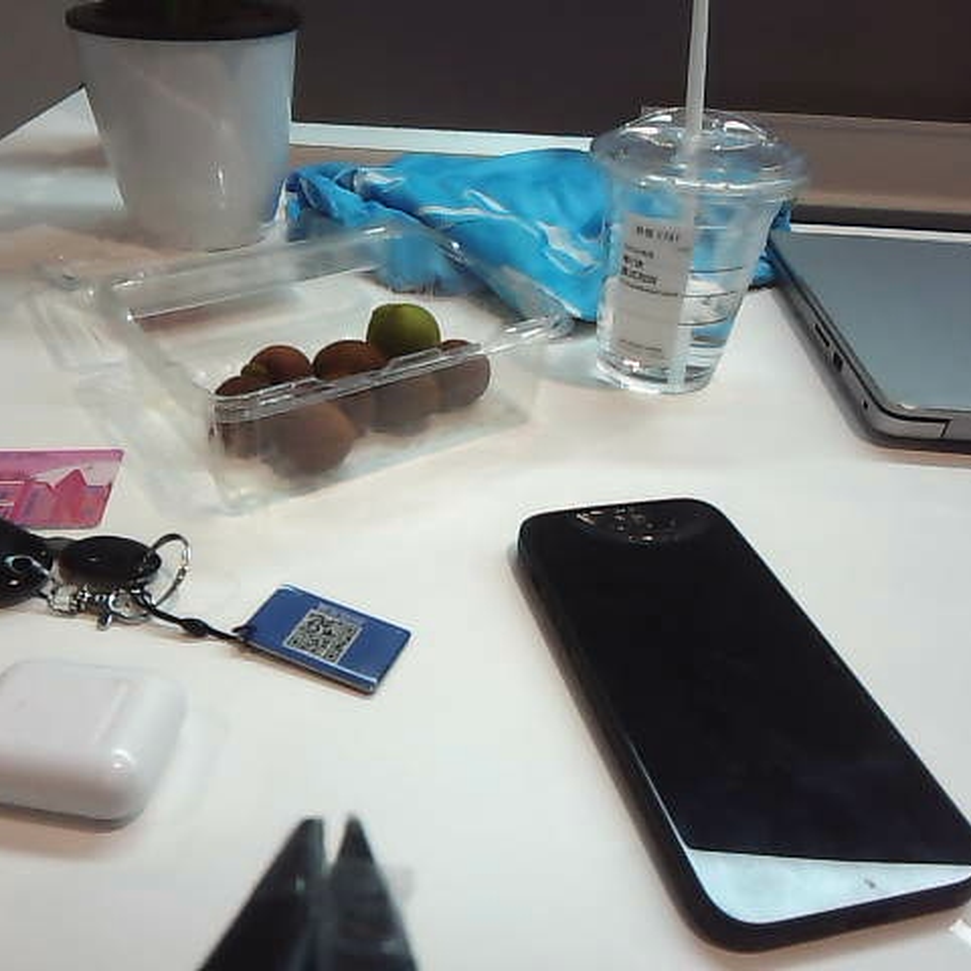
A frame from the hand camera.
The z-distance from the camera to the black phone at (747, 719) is 267 millimetres.
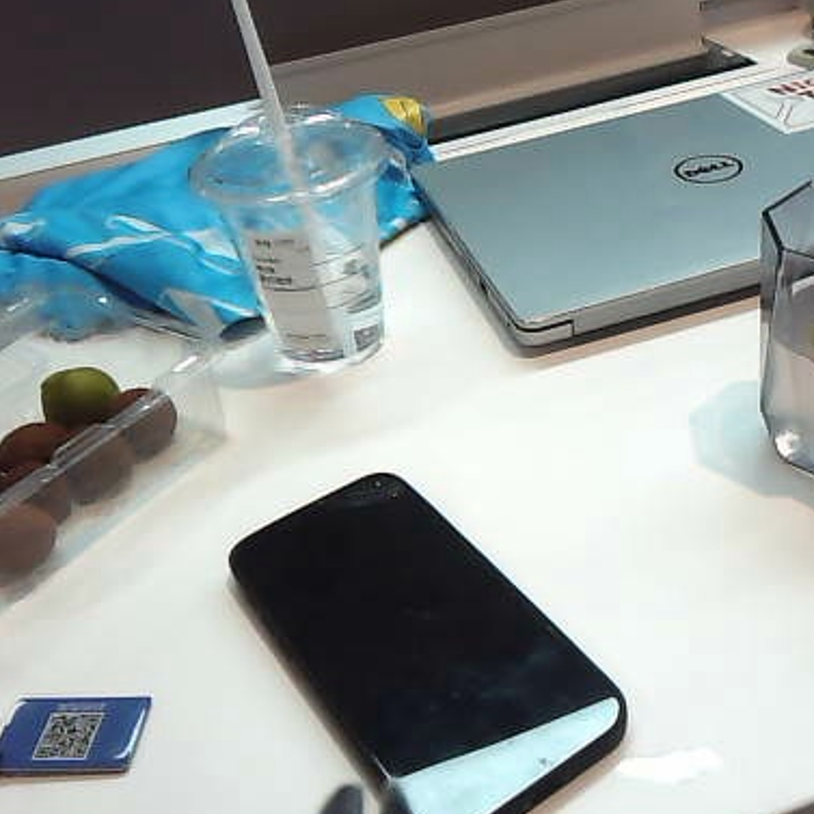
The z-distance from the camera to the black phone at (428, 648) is 345 millimetres.
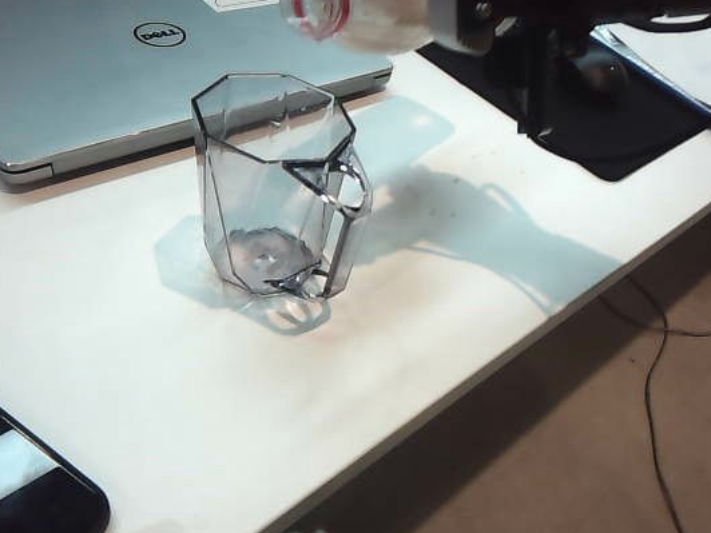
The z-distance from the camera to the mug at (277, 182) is 289 millimetres.
